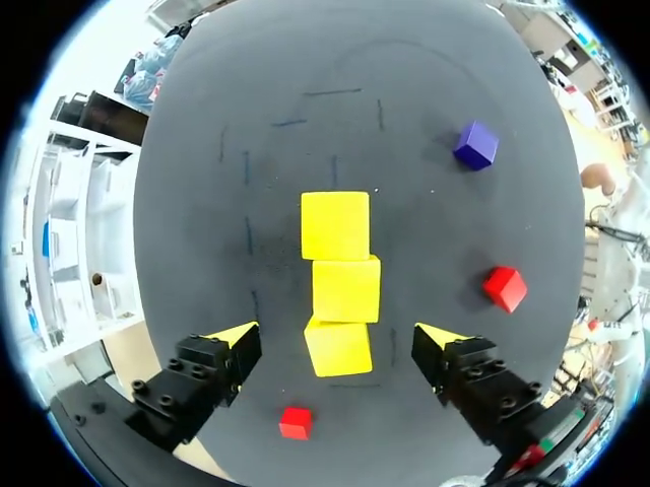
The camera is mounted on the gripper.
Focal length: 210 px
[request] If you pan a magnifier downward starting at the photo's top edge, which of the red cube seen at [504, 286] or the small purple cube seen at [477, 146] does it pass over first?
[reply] the small purple cube
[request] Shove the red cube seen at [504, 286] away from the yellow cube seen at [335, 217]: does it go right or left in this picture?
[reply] right
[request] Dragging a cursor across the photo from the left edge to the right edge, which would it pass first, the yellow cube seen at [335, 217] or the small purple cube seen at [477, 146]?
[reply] the yellow cube
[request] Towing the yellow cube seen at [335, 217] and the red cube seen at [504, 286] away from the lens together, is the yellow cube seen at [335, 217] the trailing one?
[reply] yes
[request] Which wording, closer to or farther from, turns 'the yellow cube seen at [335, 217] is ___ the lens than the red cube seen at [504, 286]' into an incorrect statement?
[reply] farther from
